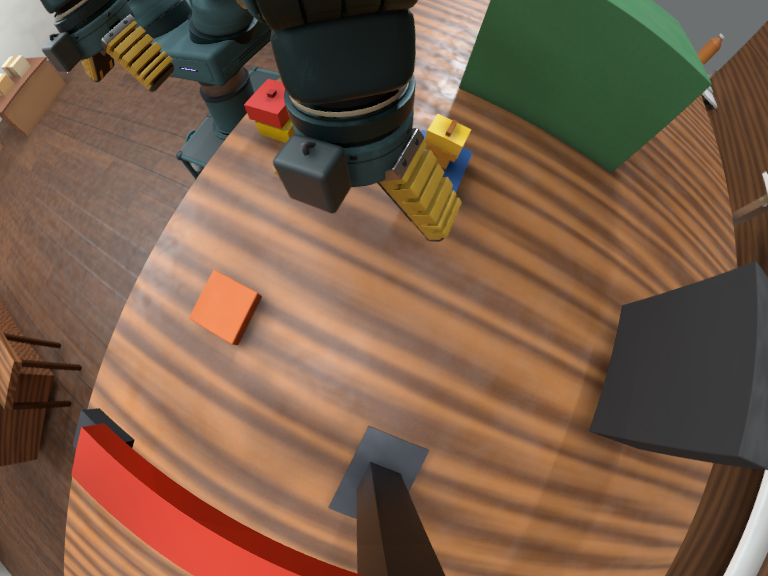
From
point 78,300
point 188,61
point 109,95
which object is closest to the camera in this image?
point 188,61

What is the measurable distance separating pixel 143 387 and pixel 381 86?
45.3 cm

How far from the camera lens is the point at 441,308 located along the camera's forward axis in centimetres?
40.5

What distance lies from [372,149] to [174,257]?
1.217 ft

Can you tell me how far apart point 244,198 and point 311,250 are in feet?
0.424

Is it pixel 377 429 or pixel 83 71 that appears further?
pixel 83 71

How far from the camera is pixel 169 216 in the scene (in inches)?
53.92

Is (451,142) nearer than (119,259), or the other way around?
(451,142)

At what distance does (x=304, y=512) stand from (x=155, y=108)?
2320 mm

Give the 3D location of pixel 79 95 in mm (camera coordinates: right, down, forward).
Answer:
(-2571, -1625, 1545)

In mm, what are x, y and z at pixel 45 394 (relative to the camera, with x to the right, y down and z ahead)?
(-1811, 570, 1004)

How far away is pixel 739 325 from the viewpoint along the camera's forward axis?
168 mm

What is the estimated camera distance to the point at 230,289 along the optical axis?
366 millimetres

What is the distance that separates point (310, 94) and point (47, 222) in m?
2.491

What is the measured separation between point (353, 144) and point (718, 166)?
1.174 meters

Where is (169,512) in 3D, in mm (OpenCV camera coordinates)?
(-102, 106, 105)

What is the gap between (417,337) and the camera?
15.51 inches

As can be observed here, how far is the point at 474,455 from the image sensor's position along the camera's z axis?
365 mm

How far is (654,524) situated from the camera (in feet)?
1.124

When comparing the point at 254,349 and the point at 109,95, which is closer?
the point at 254,349

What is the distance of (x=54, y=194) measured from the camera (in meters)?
1.339

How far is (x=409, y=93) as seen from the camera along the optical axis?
14.3 centimetres

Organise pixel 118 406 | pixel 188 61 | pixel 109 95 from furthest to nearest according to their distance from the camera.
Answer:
1. pixel 109 95
2. pixel 188 61
3. pixel 118 406
